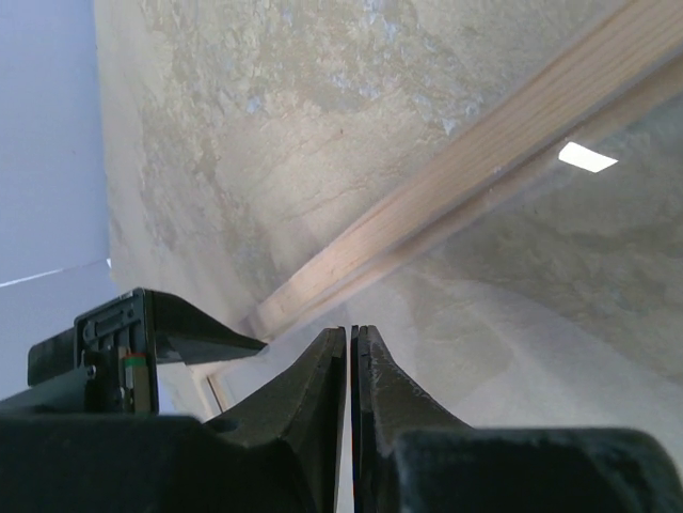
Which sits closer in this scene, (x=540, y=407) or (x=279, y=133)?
(x=540, y=407)

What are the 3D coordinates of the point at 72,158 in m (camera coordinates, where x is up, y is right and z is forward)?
(0.109, -0.301, 0.534)

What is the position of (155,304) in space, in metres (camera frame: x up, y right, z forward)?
(-0.021, -0.083, 0.211)

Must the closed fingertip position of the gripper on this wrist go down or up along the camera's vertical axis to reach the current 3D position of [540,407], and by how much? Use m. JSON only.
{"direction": "down", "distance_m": 0.023}

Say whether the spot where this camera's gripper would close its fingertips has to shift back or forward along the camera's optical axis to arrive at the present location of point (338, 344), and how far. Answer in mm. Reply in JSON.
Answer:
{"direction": "back", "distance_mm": 22}

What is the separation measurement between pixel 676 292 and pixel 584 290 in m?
0.02

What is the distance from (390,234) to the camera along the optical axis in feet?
0.59

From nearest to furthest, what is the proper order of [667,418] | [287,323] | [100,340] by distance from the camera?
1. [667,418]
2. [100,340]
3. [287,323]

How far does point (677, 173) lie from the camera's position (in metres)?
0.10

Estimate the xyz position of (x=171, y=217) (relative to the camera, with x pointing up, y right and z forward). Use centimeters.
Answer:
(3.2, -14.0, 38.9)

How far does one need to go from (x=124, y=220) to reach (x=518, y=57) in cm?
49.5

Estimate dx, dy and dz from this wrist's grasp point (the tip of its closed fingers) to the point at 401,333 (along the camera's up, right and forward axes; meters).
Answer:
(-0.006, 0.022, 0.043)

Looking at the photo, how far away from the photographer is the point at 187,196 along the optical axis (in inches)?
13.56

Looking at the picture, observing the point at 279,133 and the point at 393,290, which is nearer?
the point at 393,290

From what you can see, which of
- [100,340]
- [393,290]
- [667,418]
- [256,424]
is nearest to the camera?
[256,424]

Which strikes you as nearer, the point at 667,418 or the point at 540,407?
the point at 667,418

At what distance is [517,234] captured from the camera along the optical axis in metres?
0.14

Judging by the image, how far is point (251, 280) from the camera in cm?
29.7

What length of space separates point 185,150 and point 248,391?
0.602 ft

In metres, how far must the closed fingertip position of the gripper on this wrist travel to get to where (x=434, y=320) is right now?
0.04

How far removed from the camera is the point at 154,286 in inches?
19.77

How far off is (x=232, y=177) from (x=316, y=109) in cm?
10.0

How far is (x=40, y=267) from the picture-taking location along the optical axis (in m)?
0.65

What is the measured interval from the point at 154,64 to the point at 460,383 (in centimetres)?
29.5

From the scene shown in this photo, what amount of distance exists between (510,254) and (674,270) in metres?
0.04

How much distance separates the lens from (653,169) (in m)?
0.10

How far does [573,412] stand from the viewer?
135 millimetres
